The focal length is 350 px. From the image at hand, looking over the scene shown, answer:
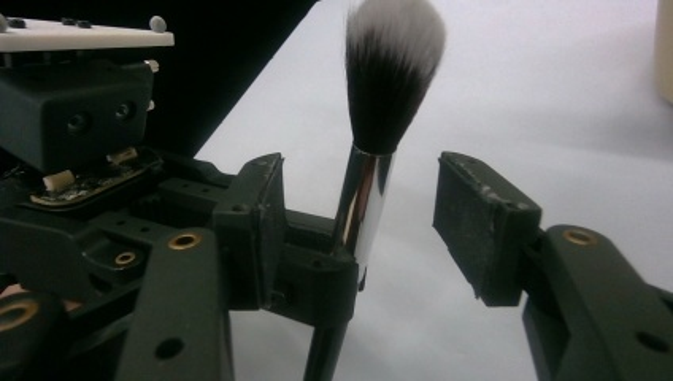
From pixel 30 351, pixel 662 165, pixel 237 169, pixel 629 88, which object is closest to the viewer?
pixel 30 351

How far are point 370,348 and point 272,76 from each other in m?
0.389

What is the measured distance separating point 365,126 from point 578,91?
19.5 cm

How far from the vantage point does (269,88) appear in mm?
464

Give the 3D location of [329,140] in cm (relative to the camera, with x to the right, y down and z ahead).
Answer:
(-0.6, -4.7, 32.6)

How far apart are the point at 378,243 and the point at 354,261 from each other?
0.434ft

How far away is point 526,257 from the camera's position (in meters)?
0.075

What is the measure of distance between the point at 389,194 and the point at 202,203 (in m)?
0.144

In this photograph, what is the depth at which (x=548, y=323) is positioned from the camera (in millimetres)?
69

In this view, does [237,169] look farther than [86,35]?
Yes

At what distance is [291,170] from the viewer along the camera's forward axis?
333mm

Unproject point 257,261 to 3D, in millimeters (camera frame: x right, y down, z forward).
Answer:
(-17, 16, 77)

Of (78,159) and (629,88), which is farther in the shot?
(629,88)

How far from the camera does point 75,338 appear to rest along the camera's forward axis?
0.064 m

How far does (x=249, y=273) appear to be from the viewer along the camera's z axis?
7.7 centimetres

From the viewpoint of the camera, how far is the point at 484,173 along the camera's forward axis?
0.090 meters

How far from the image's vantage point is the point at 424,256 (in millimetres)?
210

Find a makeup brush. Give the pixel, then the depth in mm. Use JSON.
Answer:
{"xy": [373, 150], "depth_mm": 84}
